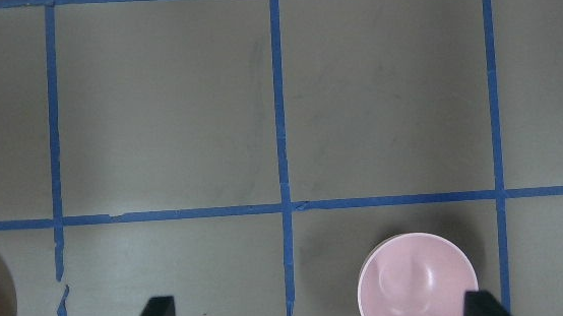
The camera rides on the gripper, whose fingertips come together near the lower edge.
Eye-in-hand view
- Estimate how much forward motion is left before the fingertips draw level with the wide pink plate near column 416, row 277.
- Close to 0.335 m.
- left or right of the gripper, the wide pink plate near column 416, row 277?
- Right, judging by the image.
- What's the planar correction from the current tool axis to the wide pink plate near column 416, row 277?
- Move the gripper 0.129 m to the right and 0.131 m down.
